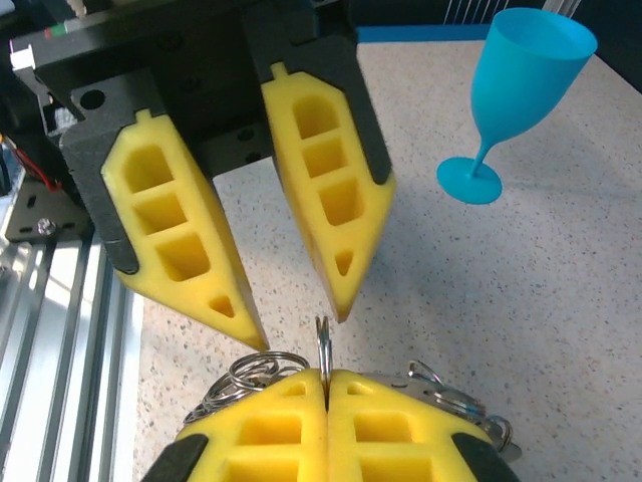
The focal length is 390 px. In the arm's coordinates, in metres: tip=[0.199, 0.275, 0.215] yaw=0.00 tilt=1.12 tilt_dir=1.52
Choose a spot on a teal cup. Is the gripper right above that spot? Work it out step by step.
Teal cup: at (522, 90)
Going straight down, the gripper lands: below the picture
Error right in the picture ≈ 0.167 m
Error up in the picture ≈ 0.262 m
Picture right, in the arm's axes = (cos(yaw), sin(yaw)) = (cos(0.00), sin(0.00)) = (1.000, 0.000)
Picture up, in the arm's axes = (-sin(yaw), cos(yaw)) = (0.000, 1.000)
Move = error right × picture right + error up × picture up = 0.167 × (1.000, 0.000) + 0.262 × (0.000, 1.000) = (0.167, 0.262) m
New position = tip + move = (0.199, 0.275) + (0.167, 0.262) = (0.366, 0.537) m
Distance to move = √(0.167² + 0.262²) = 0.311 m
Lined up (within 0.02 m)? 0.311 ≥ 0.02, so no
